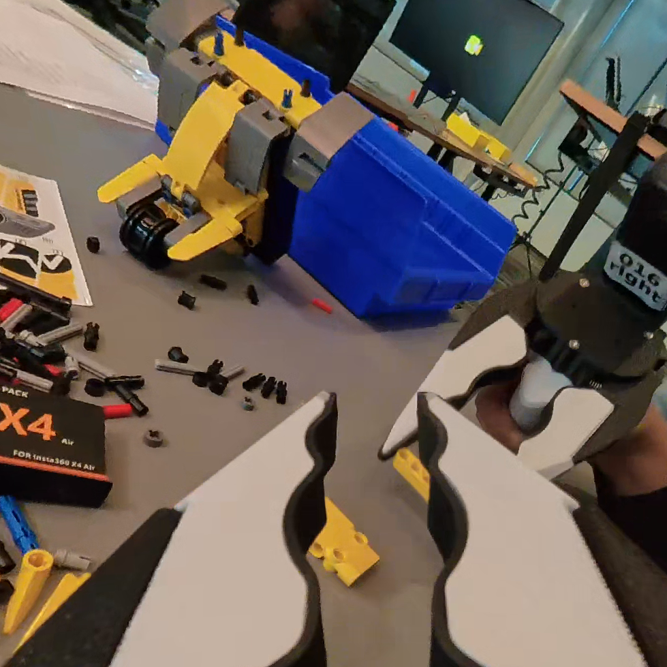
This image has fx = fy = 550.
Along the camera's viewing axis, the surface at (507, 178) is 4.493m out.
The nearer to the camera, of the surface at (339, 631) and the surface at (637, 160), is the surface at (339, 631).
Looking at the surface at (135, 614) and the surface at (404, 368), what sits nearer the lens is the surface at (135, 614).
Seen from the camera, the surface at (73, 349) lies at a depth of 0.254m.
Going straight from the surface at (575, 444) to the surface at (507, 178) covers 4.585m.
The surface at (575, 444) lies at roughly 0.244m from the camera.
